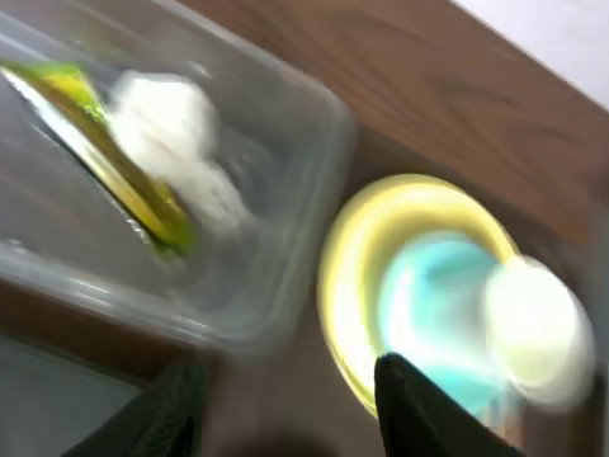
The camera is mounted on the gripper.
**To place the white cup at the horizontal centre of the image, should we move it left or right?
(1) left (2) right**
1

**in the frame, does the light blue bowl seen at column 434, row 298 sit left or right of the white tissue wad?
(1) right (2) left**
1

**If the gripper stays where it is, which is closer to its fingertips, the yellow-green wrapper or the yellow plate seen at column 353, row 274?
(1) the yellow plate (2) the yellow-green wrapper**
2

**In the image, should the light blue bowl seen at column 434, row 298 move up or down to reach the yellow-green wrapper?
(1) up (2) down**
1

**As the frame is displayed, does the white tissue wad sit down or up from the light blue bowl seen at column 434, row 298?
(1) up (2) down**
1

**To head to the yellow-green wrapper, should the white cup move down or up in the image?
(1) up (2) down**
1

